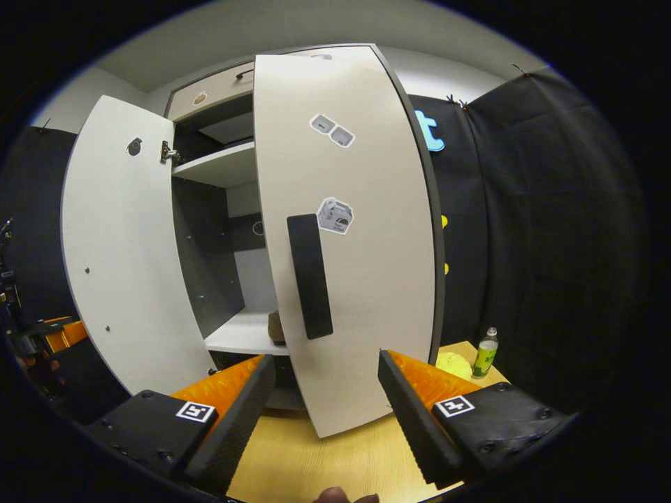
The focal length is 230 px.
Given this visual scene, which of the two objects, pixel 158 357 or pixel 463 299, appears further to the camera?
pixel 463 299

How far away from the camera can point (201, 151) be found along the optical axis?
0.457 m

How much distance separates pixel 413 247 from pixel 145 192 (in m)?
0.467

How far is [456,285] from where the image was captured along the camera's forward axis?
102.3 cm

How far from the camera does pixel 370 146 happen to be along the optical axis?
0.296 meters

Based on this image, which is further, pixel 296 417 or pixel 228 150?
pixel 296 417

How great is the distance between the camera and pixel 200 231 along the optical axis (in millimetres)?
482

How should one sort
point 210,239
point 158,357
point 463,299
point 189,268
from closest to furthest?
point 158,357 → point 189,268 → point 210,239 → point 463,299

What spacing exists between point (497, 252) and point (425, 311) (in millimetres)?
899

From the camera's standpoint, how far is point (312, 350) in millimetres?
291

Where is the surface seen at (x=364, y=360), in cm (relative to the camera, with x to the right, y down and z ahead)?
(5.0, 20.1, 32.4)

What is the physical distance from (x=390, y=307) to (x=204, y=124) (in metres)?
0.614

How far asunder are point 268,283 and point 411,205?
0.519 m

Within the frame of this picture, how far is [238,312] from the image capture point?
24.76 inches

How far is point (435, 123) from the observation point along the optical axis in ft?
3.018

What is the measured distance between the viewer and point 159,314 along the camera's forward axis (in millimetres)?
288

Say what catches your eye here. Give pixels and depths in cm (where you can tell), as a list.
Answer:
- counter (318, 461)
- shoe cabinet (221, 168): 42.8 cm
- small green bottle (486, 352): 51.8 cm

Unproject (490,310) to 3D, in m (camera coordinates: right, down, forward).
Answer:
(0.857, 0.355, 0.979)
